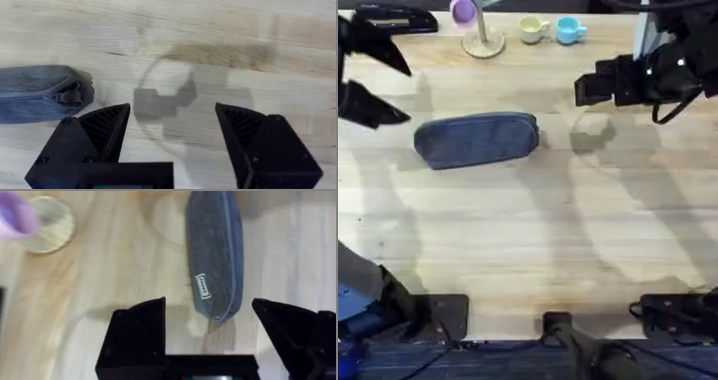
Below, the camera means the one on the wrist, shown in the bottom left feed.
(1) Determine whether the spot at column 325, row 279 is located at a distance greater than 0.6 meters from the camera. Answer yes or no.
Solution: no
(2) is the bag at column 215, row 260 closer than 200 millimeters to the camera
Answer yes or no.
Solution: no
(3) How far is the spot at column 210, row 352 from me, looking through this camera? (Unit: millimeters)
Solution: Looks like 317 millimeters.
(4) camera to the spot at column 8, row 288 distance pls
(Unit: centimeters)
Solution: Estimated at 31.0 centimeters.
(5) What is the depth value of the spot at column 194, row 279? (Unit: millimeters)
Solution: It's about 327 millimeters away.
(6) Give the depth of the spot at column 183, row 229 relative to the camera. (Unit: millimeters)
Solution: Estimated at 344 millimeters.
